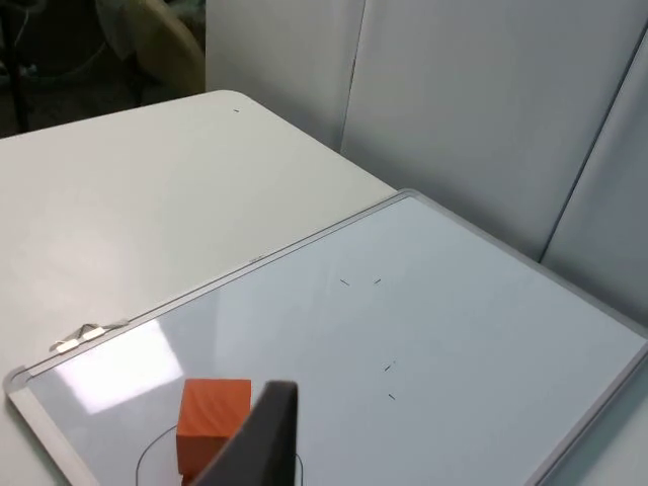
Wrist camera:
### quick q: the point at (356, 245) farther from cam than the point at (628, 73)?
Yes.

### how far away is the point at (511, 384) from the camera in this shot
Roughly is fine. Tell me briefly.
About 0.64 m.

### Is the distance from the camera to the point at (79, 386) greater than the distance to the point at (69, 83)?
No.

